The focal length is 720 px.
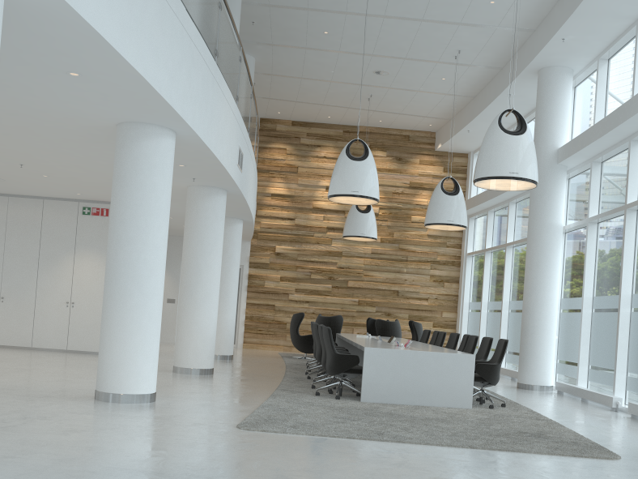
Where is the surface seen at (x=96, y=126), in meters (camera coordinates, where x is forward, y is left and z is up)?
(8.53, 2.56, 1.29)

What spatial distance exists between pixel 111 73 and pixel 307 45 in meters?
9.39

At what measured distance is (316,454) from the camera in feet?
18.6

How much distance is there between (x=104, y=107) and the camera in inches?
301

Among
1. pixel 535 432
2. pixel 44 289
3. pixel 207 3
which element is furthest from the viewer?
pixel 44 289

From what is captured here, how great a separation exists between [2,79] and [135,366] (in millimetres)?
3172

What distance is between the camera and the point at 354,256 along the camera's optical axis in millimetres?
20907

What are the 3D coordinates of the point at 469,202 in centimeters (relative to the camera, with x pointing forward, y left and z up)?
(1956, -411, 101)

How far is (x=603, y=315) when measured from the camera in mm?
12030

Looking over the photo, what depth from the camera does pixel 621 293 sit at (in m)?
11.0

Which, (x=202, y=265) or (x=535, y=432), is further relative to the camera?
(x=202, y=265)

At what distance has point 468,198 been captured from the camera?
20803mm

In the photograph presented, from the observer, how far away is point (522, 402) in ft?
35.6

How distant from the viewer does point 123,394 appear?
784cm

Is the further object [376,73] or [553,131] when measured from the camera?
[376,73]

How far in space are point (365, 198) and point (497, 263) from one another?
778 centimetres

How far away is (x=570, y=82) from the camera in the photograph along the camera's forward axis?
544 inches

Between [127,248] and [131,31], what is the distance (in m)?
2.62

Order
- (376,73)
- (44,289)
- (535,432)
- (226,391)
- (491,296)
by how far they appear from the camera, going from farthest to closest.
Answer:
(491,296), (376,73), (44,289), (226,391), (535,432)

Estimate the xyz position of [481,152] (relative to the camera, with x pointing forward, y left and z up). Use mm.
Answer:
(9850, -2216, 1175)

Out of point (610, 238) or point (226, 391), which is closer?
point (226, 391)

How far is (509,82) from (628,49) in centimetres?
314

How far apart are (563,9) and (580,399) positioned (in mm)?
6540
